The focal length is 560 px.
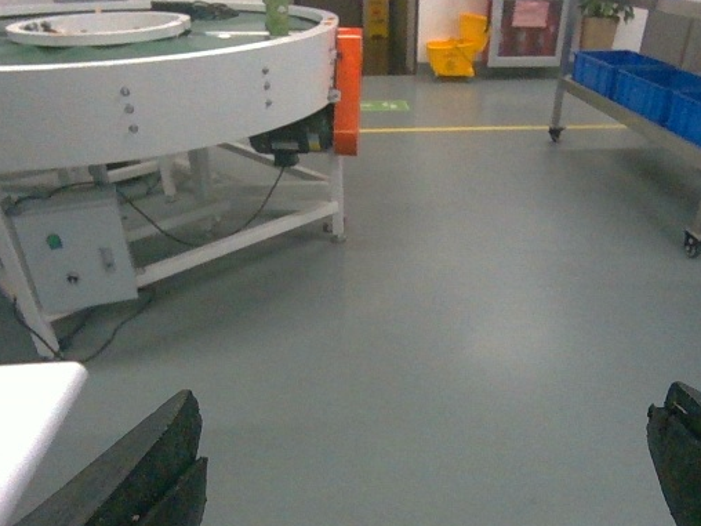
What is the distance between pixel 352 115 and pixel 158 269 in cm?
83.1

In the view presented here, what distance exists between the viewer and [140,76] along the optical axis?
137.9 centimetres

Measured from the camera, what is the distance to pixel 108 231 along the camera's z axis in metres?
1.580

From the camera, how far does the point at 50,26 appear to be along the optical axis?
2148mm

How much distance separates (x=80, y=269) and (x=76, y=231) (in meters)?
0.115

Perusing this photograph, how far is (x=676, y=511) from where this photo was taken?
9.9cm

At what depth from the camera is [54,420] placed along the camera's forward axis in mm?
467

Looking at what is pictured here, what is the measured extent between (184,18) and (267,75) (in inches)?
29.31

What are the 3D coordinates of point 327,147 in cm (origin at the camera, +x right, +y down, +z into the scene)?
(-7.7, -40.7, 198.3)

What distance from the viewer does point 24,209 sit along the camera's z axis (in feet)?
4.930

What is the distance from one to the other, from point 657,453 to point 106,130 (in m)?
1.489

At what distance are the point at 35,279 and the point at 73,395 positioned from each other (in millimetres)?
1226

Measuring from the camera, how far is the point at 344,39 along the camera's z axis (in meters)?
1.933

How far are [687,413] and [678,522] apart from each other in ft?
0.096

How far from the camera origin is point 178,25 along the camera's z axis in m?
2.002

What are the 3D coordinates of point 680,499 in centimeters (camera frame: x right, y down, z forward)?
(5.8, 4.2, 9.4)

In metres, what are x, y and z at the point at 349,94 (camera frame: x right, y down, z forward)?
(0.000, -0.583, 1.948)

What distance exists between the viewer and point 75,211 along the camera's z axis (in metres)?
1.525
